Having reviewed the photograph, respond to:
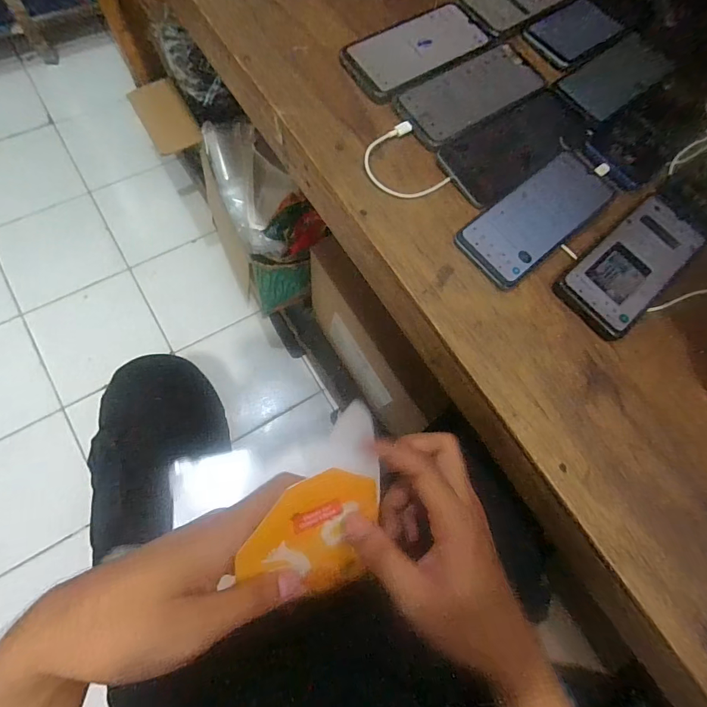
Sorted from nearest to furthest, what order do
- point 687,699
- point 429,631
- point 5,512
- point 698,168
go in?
point 429,631, point 687,699, point 698,168, point 5,512

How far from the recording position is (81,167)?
128.5 centimetres

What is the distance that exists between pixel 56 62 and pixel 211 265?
912 mm

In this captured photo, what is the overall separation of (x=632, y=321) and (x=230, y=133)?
2.809 feet

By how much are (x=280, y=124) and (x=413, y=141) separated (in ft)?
0.464

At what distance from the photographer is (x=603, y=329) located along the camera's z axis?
0.370 m

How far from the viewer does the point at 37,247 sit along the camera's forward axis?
3.912ft

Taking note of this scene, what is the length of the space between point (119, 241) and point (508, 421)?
124.8cm

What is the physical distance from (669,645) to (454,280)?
1.102 feet

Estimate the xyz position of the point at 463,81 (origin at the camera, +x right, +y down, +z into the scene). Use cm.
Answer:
(12.1, -29.9, 44.9)

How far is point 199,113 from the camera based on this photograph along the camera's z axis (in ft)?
3.356

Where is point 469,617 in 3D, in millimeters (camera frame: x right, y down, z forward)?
(68, 154, 235)

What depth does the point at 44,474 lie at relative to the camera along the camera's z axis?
1028mm

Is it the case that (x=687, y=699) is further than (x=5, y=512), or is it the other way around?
(x=5, y=512)

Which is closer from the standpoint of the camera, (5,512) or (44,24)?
(5,512)

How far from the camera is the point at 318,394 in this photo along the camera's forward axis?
3.718 ft

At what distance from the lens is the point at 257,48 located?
1.482ft

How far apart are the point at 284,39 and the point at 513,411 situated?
467 mm

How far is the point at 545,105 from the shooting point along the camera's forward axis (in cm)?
45.7

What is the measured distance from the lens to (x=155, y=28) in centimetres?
87.8

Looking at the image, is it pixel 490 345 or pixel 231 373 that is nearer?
pixel 490 345

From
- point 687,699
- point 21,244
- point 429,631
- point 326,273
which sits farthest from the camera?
point 21,244

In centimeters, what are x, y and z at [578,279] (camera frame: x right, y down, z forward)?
(21.5, -7.1, 38.7)
